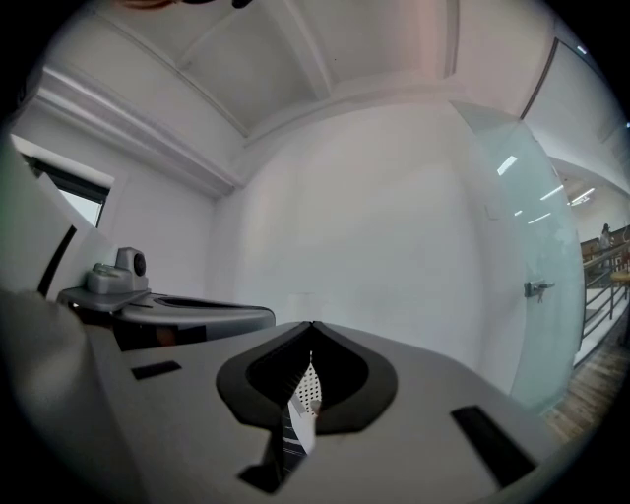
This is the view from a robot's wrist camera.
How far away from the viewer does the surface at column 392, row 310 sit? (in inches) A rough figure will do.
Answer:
27 in
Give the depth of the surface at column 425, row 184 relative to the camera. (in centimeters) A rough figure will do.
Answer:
72 cm
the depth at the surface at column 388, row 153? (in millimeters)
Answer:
836 mm
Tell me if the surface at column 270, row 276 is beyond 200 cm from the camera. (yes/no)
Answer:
no
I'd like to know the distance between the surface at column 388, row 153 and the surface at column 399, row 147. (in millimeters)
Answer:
94 mm
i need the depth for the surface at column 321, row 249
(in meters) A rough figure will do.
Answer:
0.90 m
